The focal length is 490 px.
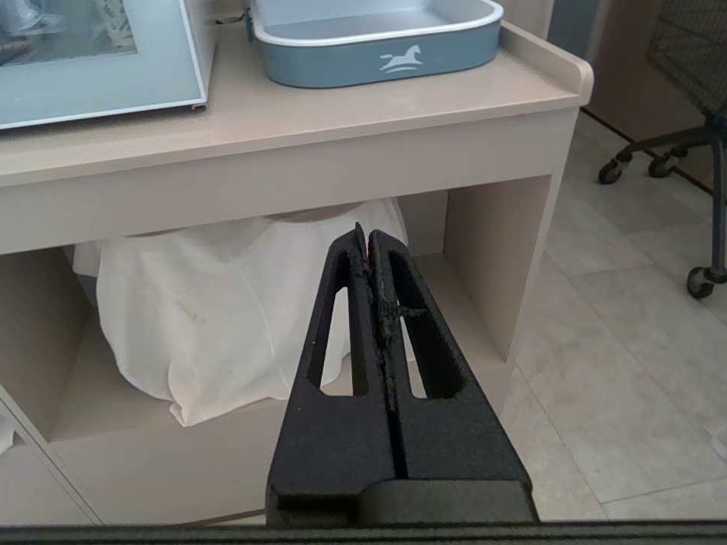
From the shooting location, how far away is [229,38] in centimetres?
84.0

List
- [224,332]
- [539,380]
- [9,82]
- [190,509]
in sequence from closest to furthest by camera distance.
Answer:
1. [9,82]
2. [224,332]
3. [190,509]
4. [539,380]

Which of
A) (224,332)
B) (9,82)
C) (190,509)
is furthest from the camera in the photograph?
(190,509)

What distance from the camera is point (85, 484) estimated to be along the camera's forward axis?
879 millimetres

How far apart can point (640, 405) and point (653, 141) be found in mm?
1051

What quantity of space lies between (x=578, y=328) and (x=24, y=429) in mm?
1384

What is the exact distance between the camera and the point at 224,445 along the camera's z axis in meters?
0.889

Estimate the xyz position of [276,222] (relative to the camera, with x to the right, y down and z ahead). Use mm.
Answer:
(-130, -76, 730)

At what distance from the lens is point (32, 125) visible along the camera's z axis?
0.551 metres

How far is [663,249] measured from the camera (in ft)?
5.783

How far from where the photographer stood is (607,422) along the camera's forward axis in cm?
126.7

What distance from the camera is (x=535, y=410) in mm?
1283

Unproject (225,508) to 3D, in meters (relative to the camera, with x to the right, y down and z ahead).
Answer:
(-0.297, 0.505, 1.036)

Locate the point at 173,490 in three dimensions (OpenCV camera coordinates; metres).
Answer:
(-0.376, 0.431, 0.949)

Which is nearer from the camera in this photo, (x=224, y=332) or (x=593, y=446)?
(x=224, y=332)

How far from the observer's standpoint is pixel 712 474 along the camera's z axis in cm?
118.1

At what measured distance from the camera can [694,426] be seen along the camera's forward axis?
1.268 meters

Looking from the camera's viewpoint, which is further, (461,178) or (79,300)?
(79,300)

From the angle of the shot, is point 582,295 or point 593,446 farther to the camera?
point 582,295

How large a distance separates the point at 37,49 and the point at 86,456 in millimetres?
665

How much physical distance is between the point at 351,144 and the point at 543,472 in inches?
37.41

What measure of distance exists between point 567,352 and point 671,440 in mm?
309

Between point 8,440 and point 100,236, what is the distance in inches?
18.75
